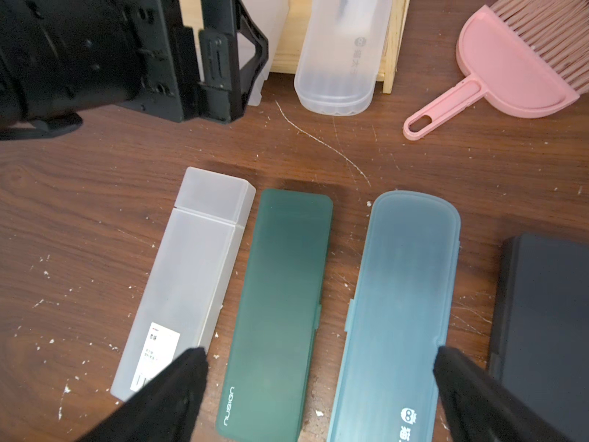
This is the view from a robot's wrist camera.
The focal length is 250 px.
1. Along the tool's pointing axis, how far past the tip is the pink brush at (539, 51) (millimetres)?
Roughly 222 mm.
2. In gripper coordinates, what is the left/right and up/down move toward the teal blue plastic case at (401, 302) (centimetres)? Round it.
The sideways and vertical offset from the gripper's axis to the teal blue plastic case at (401, 302) is 8 cm right and 6 cm down.
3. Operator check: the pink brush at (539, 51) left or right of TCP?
Right for the pink brush at (539, 51).
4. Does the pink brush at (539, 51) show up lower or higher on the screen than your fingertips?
The pink brush at (539, 51) is higher in the picture.
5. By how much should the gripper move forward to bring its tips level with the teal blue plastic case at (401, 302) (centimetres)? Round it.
The teal blue plastic case at (401, 302) is 10 cm ahead.
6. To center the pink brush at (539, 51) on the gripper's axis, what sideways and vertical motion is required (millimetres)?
To center the pink brush at (539, 51) on the tool axis, the gripper moves 220 mm right and 119 mm up.
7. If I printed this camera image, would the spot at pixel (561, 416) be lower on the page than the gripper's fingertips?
Yes.
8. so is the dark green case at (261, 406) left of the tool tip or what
yes
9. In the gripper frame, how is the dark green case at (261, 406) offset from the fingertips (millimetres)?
The fingertips will meet the dark green case at (261, 406) after a gripper-frame move of 40 mm left, 129 mm down and 56 mm forward.
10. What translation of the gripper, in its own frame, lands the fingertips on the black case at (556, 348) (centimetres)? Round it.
The fingertips will meet the black case at (556, 348) after a gripper-frame move of 17 cm right, 7 cm down and 6 cm forward.
